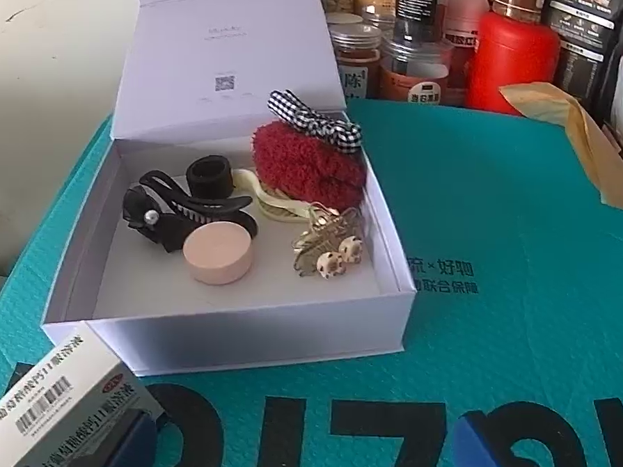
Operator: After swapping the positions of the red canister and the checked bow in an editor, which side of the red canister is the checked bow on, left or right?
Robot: Right.
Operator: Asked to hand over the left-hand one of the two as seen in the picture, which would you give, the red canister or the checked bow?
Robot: The checked bow.
